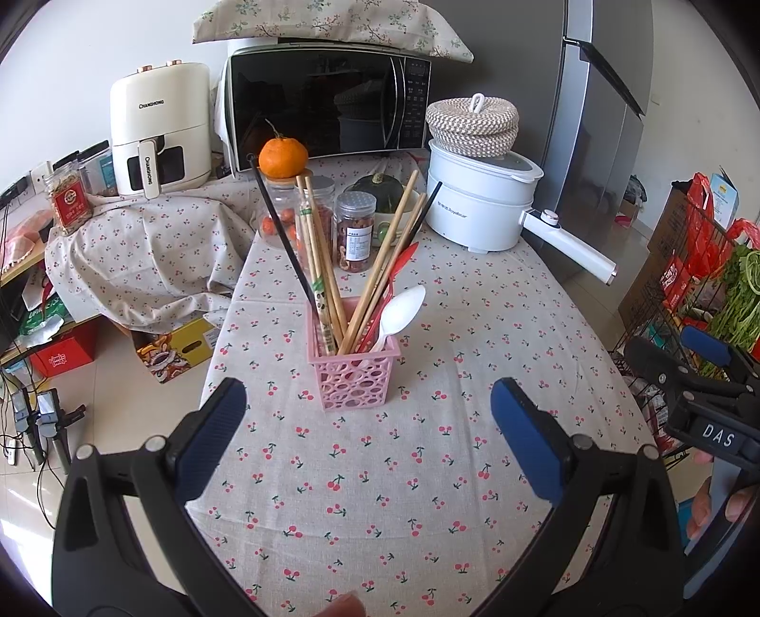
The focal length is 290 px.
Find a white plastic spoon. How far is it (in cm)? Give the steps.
Pixel: (402, 309)
Edges: (378, 338), (421, 285)
Span in pixels = sqrt((421 - 378)**2 + (338 - 285)**2) = 68 px
True span ~ 6.1 cm
Distance = focal length * true span / span in pixels = 290 * 6.1 / 68 = 26.0 cm
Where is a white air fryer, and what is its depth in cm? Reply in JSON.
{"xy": [159, 128], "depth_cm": 38.3}
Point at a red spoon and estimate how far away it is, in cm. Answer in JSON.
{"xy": [405, 256], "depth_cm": 25.2}
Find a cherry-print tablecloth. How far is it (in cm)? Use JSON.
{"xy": [404, 475], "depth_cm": 24.5}
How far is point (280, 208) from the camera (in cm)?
46.8
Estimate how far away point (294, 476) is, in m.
0.24
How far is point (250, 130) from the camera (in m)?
0.45
